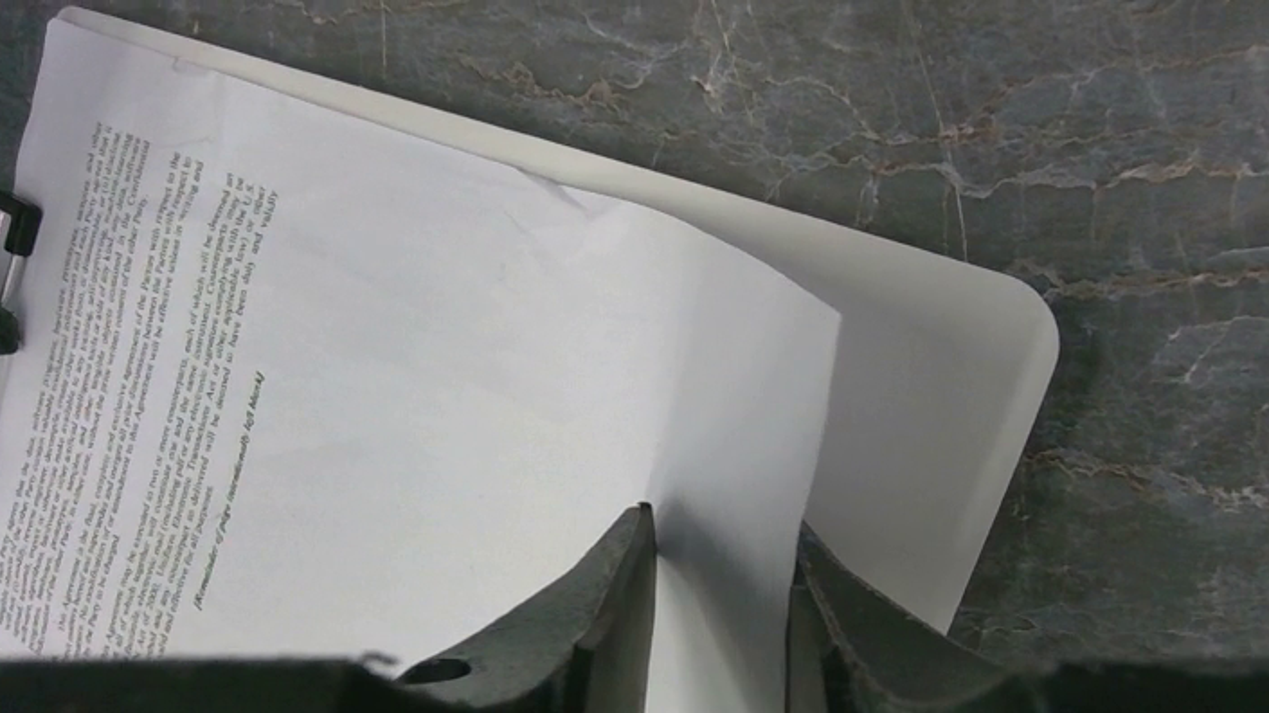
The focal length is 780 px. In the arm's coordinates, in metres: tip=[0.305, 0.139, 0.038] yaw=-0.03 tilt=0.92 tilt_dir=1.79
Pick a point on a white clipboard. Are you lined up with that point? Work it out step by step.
White clipboard: at (965, 389)
Where the gripper would land if lowered straight down: (738, 512)
Error right in the picture ≈ 0.047 m
Error up in the picture ≈ 0.025 m
Picture right, in the arm's axes = (cos(yaw), sin(yaw)) = (cos(-0.03), sin(-0.03)) = (1.000, -0.030)
Picture up, in the arm's axes = (-sin(yaw), cos(yaw)) = (0.030, 1.000)
Move = error right * picture right + error up * picture up = 0.047 * (1.000, -0.030) + 0.025 * (0.030, 1.000) = (0.048, 0.024) m
Target = tip + move = (0.305, 0.139) + (0.048, 0.024) = (0.353, 0.163) m
Distance to move = sqrt(0.048^2 + 0.024^2) = 0.054 m
Lined up (within 0.02 m)? 0.054 >= 0.02, so no
